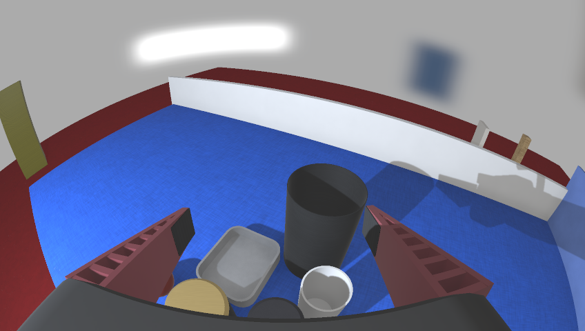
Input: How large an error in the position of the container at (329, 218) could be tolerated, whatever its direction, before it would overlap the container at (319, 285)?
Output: 2.8 centimetres
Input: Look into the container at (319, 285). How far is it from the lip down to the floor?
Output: 9.7 centimetres
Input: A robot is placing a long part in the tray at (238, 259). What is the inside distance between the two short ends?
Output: 11.9 centimetres
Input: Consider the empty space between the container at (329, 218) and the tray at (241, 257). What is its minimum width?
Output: 0.6 centimetres
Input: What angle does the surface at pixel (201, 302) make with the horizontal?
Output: 0 degrees
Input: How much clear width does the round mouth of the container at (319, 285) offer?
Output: 5.6 centimetres
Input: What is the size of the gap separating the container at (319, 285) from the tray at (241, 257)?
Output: 6.2 centimetres
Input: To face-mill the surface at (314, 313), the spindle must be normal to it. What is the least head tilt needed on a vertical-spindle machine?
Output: 89 degrees
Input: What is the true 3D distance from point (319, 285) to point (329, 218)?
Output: 11.2 centimetres
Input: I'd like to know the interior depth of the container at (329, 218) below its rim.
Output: 15.5 centimetres
